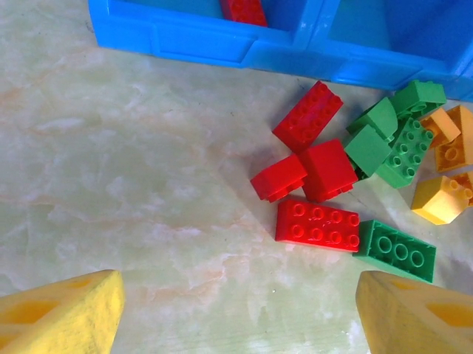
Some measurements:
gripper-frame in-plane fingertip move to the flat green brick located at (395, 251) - Right: 0.131 metres, down: 0.102 metres.
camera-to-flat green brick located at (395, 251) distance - 0.243 metres.
